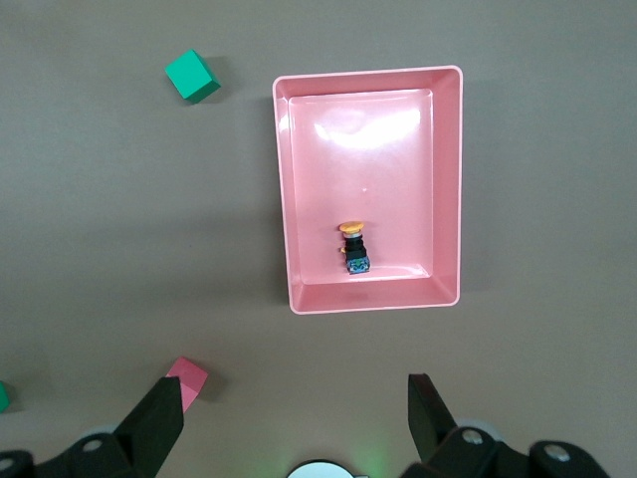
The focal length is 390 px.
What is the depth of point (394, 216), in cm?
61.8
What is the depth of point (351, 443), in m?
0.715
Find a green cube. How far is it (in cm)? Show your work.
Position in the image: (189, 72)
Edges: (176, 88), (207, 66)
Size in pixels = √((207 − 176)² + (88 − 66)²) = 38 px
Physical size ≈ 5.3 cm
Distance from the camera = focal length × physical size / size in pixels = 390 × 5.3 / 38 = 54.4 cm
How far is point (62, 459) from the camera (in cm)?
10.1
